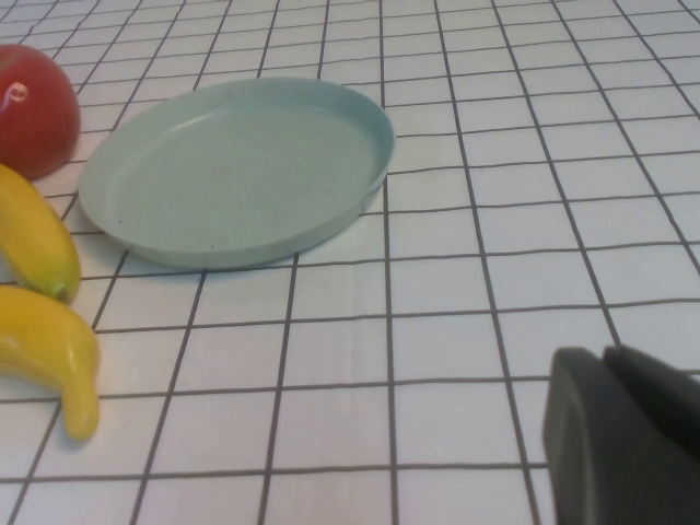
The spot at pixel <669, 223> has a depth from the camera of 12.8 inches.
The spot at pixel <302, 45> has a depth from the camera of 20.8 inches.
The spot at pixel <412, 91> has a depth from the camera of 17.7 inches.
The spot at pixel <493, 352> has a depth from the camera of 10.9 inches.
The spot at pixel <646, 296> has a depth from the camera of 11.5 inches.
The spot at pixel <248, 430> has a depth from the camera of 10.4 inches.
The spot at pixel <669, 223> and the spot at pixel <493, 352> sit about 4.7 inches from each other.
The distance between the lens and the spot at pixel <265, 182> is 15.1 inches.
